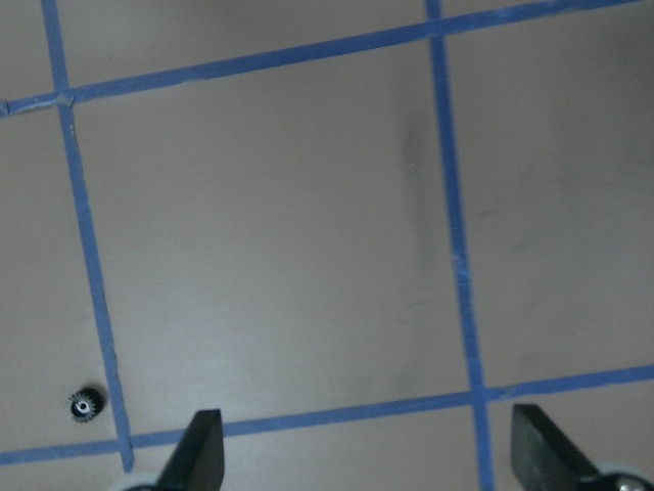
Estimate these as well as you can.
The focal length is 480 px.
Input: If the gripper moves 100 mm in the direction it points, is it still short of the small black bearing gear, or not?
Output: Yes.
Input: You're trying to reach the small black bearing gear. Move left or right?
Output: left
